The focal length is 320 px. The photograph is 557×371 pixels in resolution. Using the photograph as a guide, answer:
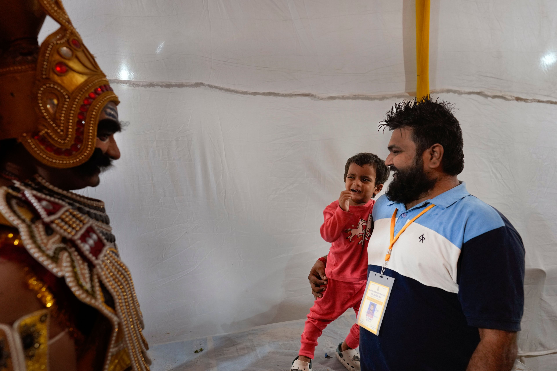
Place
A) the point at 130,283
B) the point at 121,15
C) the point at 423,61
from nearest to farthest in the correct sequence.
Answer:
the point at 130,283, the point at 121,15, the point at 423,61

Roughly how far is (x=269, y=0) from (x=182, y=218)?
1.34 metres

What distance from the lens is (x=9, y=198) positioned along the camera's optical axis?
562mm

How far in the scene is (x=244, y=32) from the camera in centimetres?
184

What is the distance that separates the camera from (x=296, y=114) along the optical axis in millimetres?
2061

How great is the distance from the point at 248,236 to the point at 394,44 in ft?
4.98

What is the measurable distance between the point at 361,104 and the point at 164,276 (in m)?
1.65

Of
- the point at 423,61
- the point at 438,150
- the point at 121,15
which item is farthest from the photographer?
the point at 423,61

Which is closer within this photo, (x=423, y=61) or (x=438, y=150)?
(x=438, y=150)

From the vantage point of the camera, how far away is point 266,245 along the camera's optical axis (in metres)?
2.11

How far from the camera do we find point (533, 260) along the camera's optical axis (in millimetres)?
2156

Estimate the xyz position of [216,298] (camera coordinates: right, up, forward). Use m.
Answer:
(-0.39, -0.72, 2.04)

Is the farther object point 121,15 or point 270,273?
point 270,273

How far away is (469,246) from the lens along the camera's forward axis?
915 millimetres

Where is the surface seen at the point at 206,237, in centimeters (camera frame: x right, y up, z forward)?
(-44, -32, 198)

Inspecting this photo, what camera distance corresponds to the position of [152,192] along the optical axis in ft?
6.08

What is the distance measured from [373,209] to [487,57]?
57.4 inches

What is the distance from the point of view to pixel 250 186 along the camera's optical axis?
2033mm

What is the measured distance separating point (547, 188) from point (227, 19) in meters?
2.33

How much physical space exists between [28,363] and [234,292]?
1.60 meters

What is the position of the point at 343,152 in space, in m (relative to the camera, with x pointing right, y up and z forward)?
(0.43, 0.22, 2.14)

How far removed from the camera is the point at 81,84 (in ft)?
2.11
